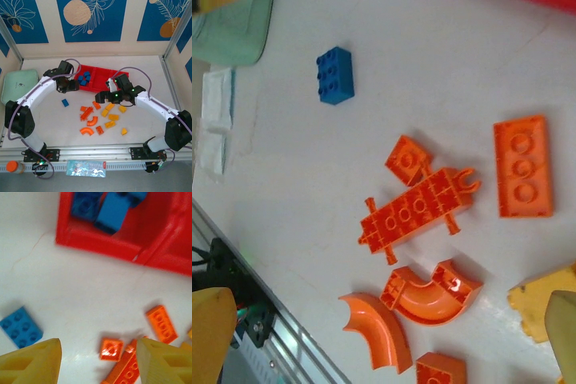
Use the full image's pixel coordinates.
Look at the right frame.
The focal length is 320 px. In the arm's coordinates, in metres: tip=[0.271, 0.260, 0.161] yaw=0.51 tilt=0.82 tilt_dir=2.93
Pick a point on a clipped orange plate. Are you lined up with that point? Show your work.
Clipped orange plate: pixel (412, 213)
Where the gripper would land if lowered straight down: (530, 249)
Gap right in the image ≈ -0.081 m
Gap up in the image ≈ 0.023 m
Image right, in the arm's axes = (cos(yaw), sin(yaw)) = (cos(0.51), sin(0.51)) = (0.873, 0.488)
Image up, in the arm's axes = (-sin(yaw), cos(yaw)) = (-0.488, 0.873)
Move = gap right × image right + gap up × image up = -0.081 × (0.873, 0.488) + 0.023 × (-0.488, 0.873) = (-0.082, -0.019) m
Goal = tip + move = (0.271, 0.260) + (-0.082, -0.019) = (0.189, 0.241) m
Distance to move = √((-0.082)² + (-0.019)²) = 0.084 m
Lined up (within 0.02 m)? 0.084 ≥ 0.02, so no
